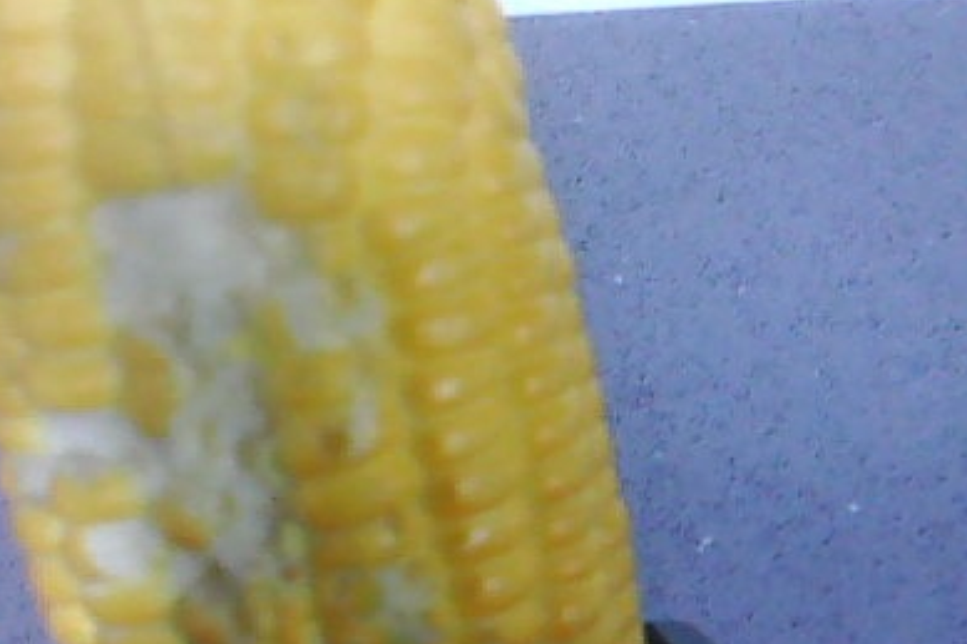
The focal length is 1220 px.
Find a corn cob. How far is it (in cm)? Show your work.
Position in the image: (279, 436)
Edges: (14, 523), (596, 371)
Size in pixels = √((596 - 14)² + (523 - 371)²) = 602 px
True size ≈ 4.6 cm
Depth = focal length · true size / size in pixels = 1220 · 4.6 / 602 = 9.3 cm
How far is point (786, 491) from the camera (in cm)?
44.6
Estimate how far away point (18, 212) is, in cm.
8.6
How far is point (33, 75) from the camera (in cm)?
8.3
